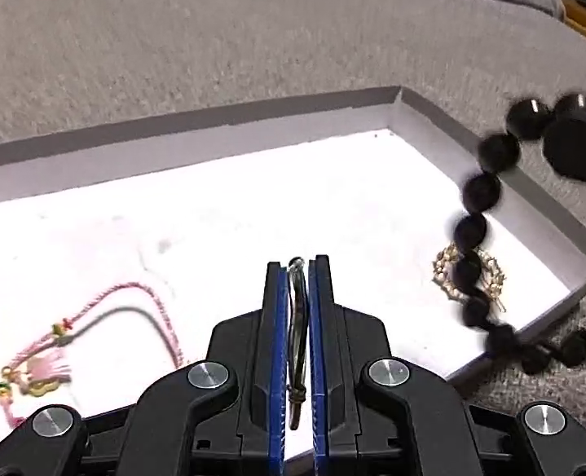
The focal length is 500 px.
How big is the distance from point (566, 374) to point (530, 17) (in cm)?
75.5

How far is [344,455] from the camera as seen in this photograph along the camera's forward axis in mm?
71

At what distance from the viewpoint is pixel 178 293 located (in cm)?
22.1

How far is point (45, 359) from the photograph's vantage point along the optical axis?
0.583 feet

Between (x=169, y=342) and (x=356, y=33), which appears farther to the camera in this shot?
(x=356, y=33)

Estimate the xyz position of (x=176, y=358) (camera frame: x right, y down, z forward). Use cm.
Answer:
(-4.6, 4.9, 19.4)

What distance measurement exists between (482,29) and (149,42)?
455mm

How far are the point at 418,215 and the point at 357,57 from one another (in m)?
0.230

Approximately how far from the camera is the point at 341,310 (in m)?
0.103

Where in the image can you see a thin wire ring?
(298, 332)

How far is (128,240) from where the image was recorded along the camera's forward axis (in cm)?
23.8

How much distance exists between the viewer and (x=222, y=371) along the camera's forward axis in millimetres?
86

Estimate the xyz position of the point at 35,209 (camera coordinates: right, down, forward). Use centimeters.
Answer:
(-13.4, -1.0, 23.7)

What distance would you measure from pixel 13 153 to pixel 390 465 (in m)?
0.231

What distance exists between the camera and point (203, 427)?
0.252ft

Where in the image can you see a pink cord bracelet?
[105, 332]

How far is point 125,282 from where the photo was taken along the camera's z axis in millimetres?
219

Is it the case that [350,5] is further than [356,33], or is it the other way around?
[350,5]

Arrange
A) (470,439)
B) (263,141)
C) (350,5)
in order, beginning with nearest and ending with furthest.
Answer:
(470,439)
(263,141)
(350,5)
